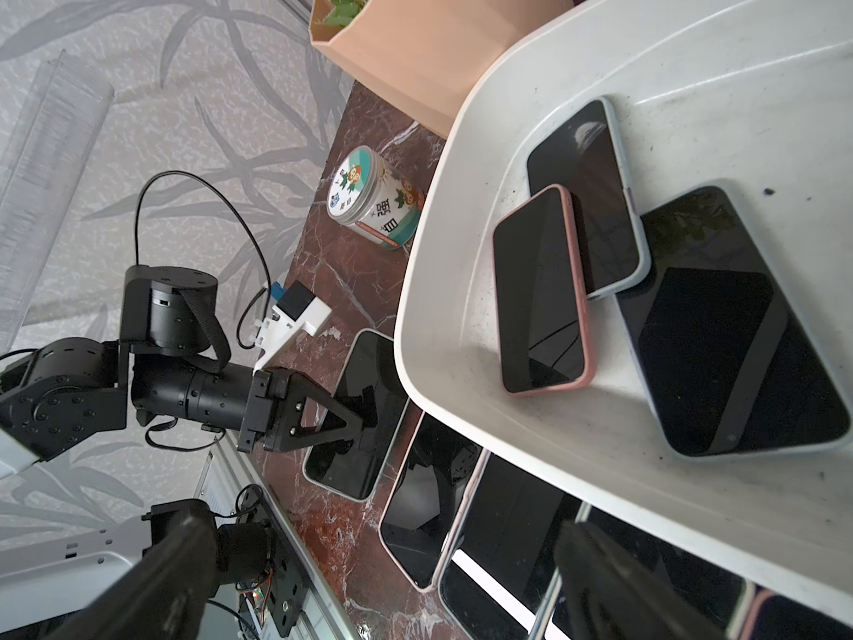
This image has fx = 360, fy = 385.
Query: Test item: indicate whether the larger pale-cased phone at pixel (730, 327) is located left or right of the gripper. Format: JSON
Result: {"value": "right"}
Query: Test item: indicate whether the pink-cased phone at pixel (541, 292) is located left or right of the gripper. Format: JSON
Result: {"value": "right"}
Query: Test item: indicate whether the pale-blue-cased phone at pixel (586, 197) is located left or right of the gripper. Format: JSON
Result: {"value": "right"}
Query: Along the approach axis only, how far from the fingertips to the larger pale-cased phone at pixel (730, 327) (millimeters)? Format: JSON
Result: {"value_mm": 117}
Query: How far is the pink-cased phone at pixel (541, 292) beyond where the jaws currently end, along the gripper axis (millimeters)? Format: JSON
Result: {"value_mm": 195}
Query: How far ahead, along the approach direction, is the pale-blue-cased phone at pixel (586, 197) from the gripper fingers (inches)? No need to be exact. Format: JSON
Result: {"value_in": 9}
